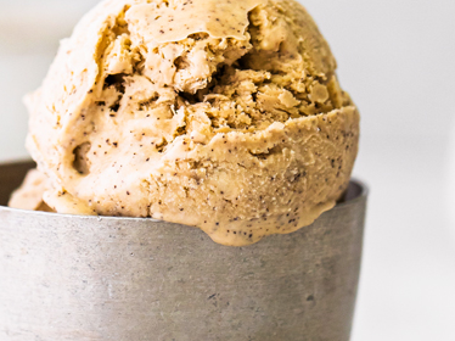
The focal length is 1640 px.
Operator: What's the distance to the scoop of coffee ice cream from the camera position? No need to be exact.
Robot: The scoop of coffee ice cream sits about 300 mm away.
